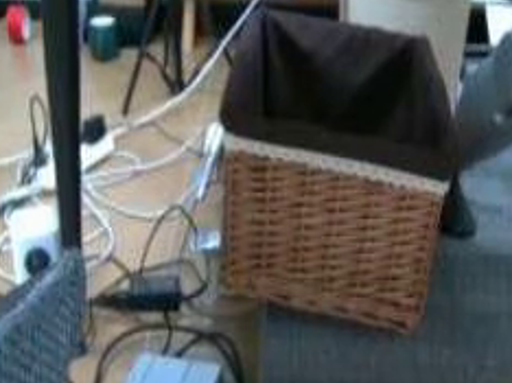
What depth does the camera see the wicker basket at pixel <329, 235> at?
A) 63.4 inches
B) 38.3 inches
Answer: B
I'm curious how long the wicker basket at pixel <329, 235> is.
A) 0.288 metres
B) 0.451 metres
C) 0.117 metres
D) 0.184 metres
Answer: A
